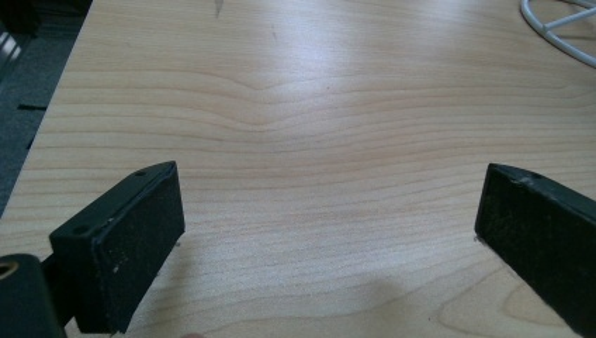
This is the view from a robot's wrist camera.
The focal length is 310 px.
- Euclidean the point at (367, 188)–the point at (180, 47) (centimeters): 12.5
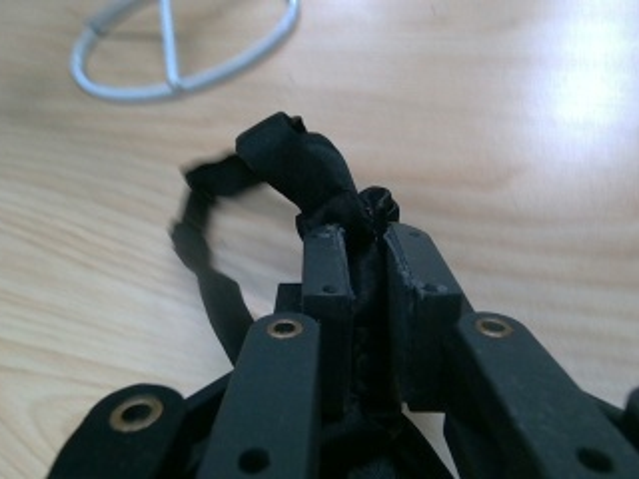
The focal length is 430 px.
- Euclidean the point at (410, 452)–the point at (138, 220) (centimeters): 13.6
